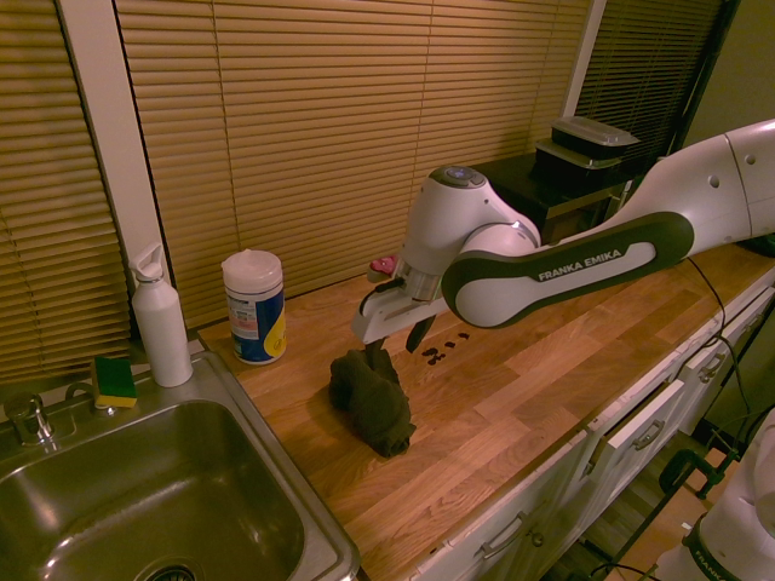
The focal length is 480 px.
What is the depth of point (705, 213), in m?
0.469
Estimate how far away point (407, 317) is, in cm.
72.3
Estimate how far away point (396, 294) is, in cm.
67.9
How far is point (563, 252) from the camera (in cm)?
49.9
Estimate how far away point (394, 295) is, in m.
0.675
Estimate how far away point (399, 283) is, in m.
0.673
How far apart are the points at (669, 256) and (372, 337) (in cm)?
38.4
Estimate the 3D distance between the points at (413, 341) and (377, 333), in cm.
14.9
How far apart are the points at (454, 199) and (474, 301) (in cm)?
13.1
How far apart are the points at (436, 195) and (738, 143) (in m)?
0.303
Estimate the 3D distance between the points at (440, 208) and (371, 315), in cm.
17.6
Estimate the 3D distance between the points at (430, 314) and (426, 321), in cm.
3.0
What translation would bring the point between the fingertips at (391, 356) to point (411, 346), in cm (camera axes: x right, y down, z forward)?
3.4, -1.4, 1.8
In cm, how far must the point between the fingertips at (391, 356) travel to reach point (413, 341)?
4.5
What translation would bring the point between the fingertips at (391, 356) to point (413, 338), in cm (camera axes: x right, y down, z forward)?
3.7, -3.0, 0.7
